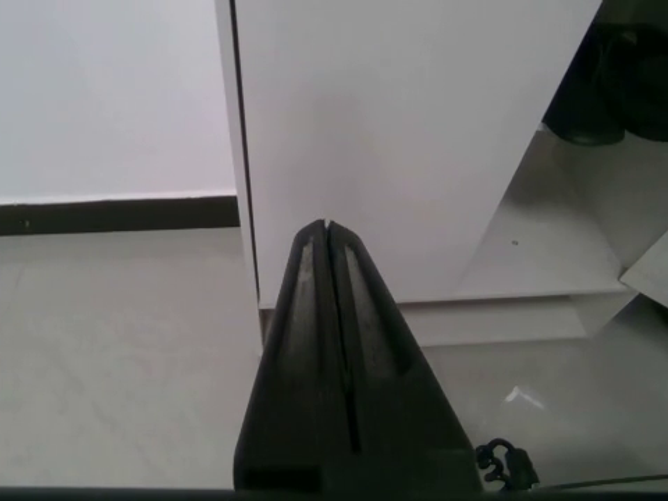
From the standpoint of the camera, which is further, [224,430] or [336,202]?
[224,430]

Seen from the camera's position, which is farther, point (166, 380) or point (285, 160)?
point (166, 380)

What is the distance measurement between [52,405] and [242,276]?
30.8 centimetres

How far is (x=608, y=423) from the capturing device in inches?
24.49

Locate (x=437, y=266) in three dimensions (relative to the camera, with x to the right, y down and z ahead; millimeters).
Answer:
(108, 17, 494)

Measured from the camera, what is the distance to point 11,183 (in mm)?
630

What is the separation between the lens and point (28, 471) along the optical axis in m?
0.50

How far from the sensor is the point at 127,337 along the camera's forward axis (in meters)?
0.61

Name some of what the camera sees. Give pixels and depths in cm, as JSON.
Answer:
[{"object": "slippers", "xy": [625, 96], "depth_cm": 44.1}]

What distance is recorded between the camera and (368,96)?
32.5cm

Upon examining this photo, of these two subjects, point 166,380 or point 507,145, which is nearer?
point 507,145

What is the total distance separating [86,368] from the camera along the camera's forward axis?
584 mm

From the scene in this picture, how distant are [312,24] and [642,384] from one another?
26.04 inches

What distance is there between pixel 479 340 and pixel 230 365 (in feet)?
1.15

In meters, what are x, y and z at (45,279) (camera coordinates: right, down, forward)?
(-0.440, 0.043, 0.653)

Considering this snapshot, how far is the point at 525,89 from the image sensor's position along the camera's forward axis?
34.2 centimetres

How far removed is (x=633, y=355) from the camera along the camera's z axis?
2.256 ft

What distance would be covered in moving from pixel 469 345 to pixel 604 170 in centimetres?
28.8
